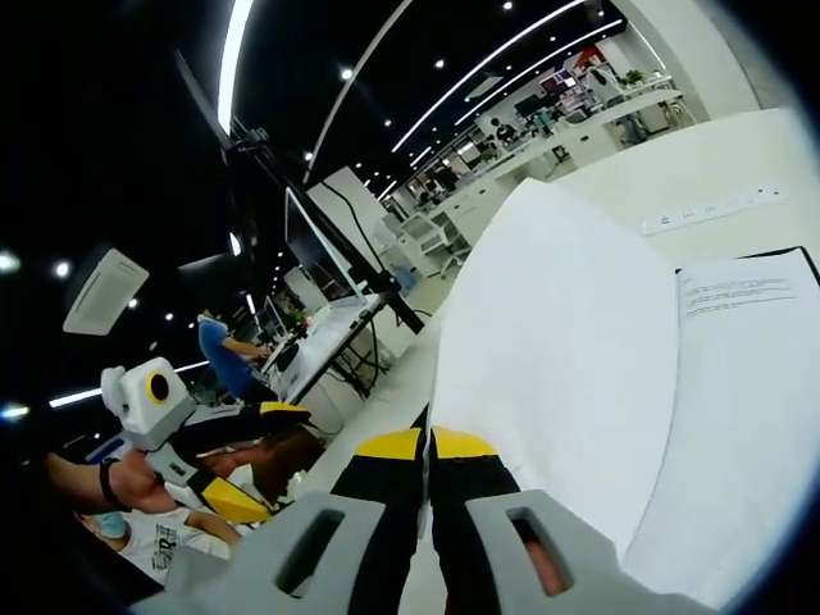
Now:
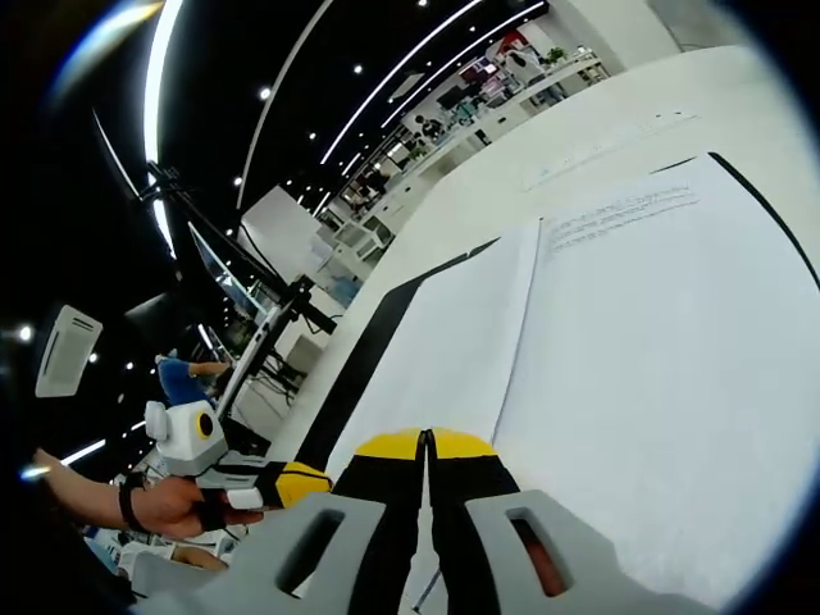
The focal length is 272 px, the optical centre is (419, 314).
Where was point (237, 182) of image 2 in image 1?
[308, 157]
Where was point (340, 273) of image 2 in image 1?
[399, 262]
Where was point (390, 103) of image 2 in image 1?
[466, 101]
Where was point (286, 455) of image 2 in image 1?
hidden
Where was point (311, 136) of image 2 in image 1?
[387, 123]
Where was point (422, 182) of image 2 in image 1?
[497, 187]
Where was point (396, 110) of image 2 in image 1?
[471, 110]
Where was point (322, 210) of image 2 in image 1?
[385, 197]
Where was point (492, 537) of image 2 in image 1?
on the gripper
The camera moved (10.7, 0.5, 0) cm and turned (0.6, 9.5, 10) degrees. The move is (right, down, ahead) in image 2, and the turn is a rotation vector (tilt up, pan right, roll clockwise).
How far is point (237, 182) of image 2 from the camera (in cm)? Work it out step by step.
Match in image 1: (308, 157)
Lens distortion: too large to triangulate
Depth ≈ 299.4 cm
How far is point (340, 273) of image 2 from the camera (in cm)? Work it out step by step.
Match in image 1: (399, 262)
Lens distortion: small
Without the rotation = (399, 262) rotated by (-0.6, -9.5, -10) degrees = (344, 272)
Disparity in x = 344 - 340 = 4 px, too small to triangulate
Depth ≈ 412.6 cm
